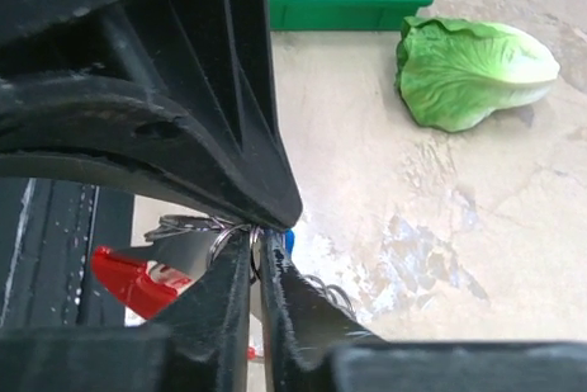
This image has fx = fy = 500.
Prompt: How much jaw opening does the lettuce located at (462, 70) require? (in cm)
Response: ~11.0 cm

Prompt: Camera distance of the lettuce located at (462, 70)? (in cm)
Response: ~53.0 cm

